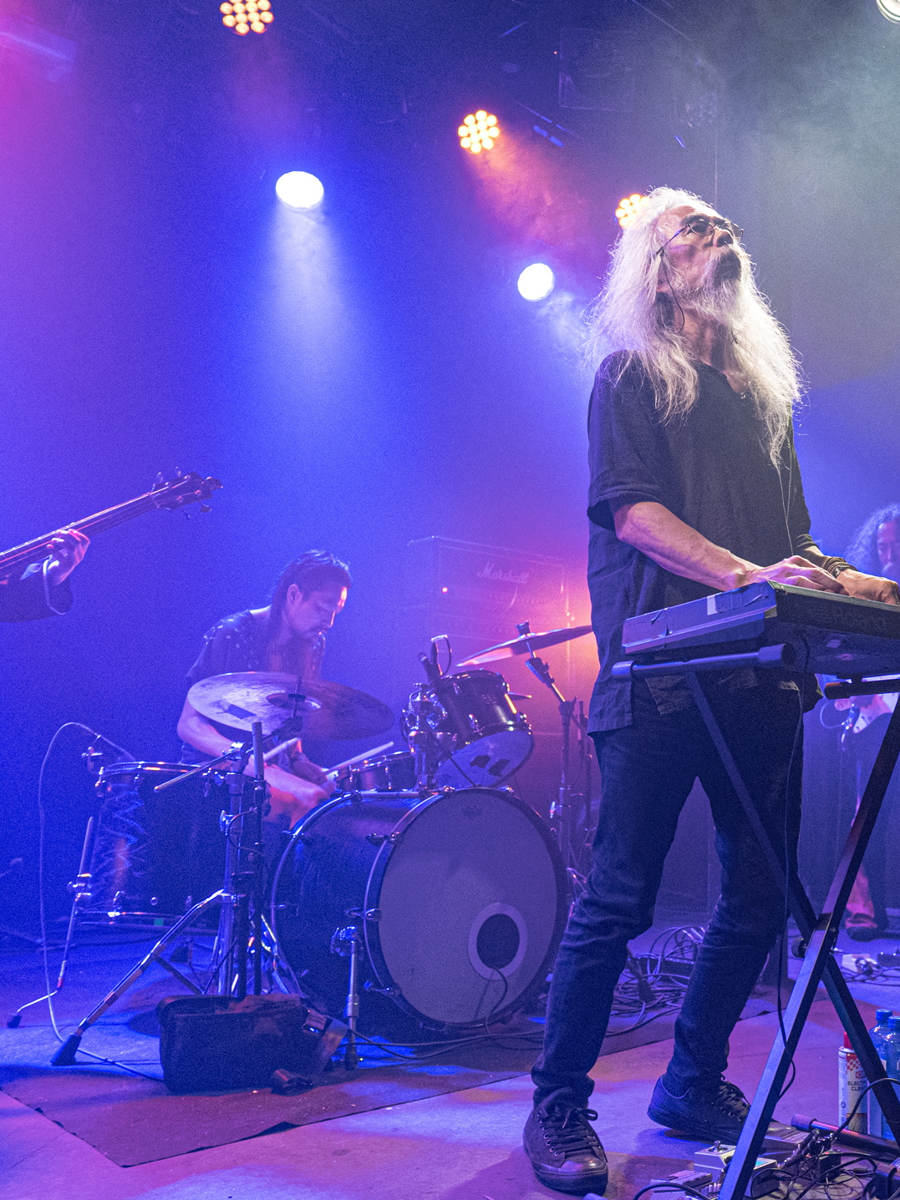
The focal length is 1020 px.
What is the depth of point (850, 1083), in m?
2.322
